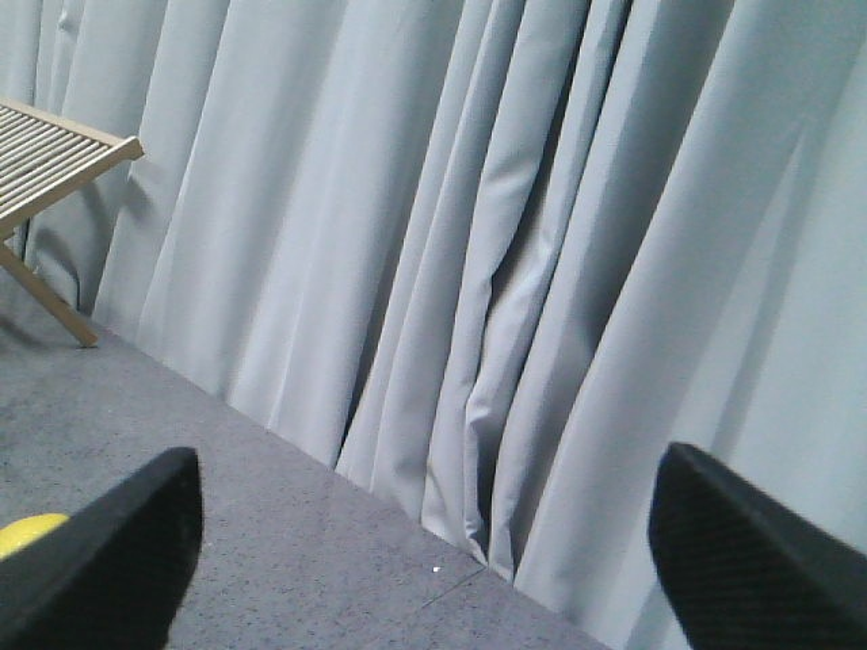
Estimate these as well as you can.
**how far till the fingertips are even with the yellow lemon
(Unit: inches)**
8.0 in

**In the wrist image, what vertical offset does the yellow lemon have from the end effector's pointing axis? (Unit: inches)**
Down 6.6 in

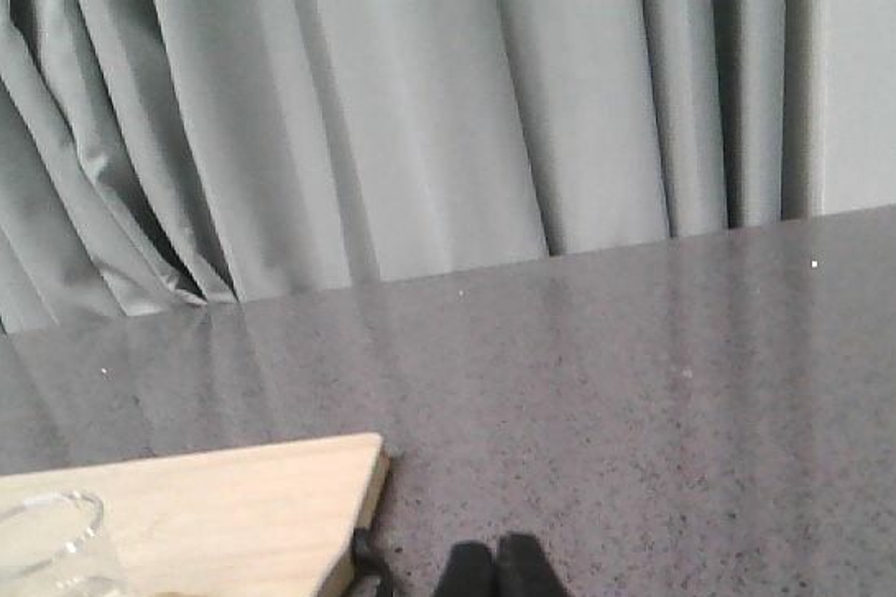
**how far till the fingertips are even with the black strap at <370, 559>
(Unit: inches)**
7.7 in

